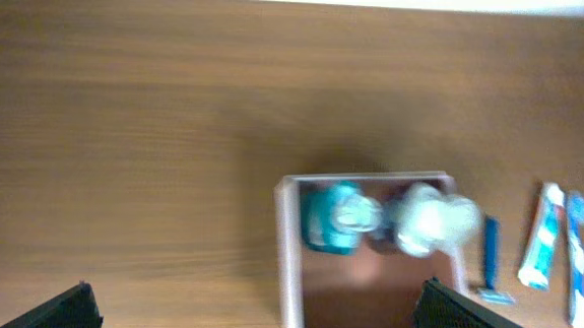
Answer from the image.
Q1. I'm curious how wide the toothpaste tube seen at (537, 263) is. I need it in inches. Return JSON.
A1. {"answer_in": 1.4}

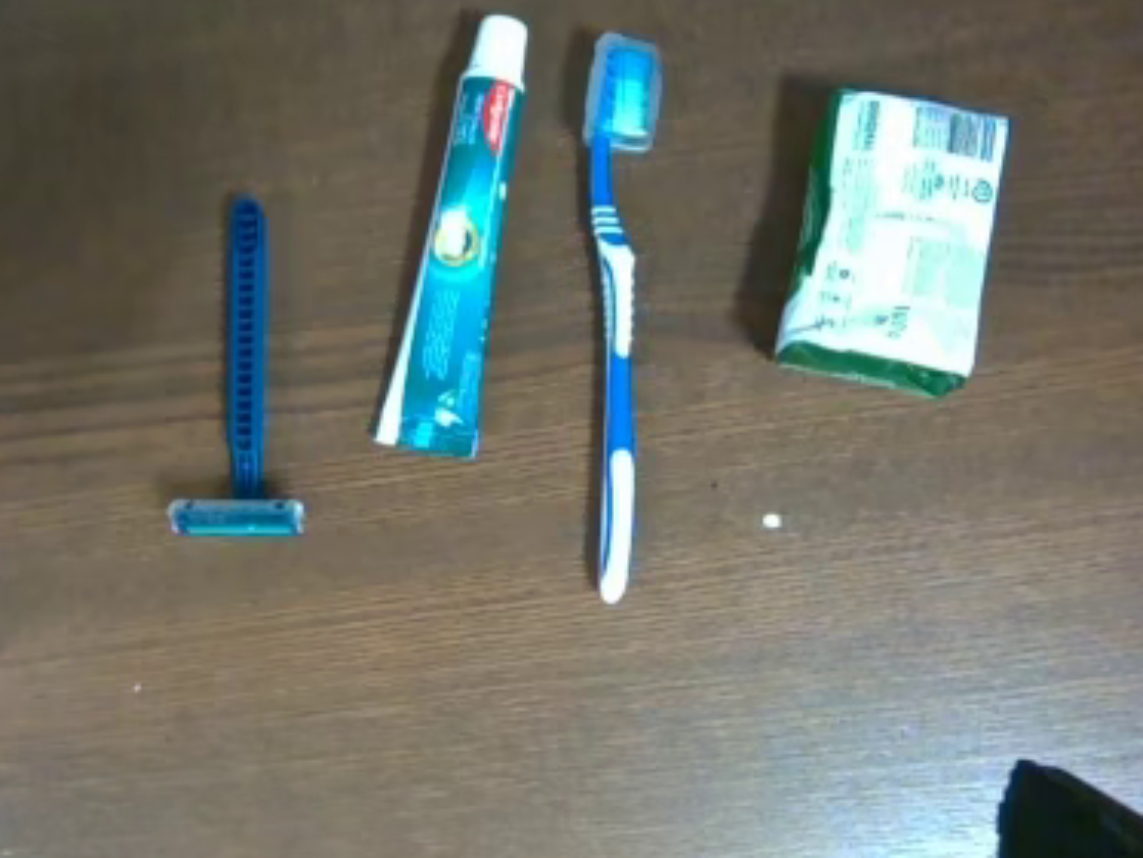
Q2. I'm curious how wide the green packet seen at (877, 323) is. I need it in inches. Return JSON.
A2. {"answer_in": 2.1}

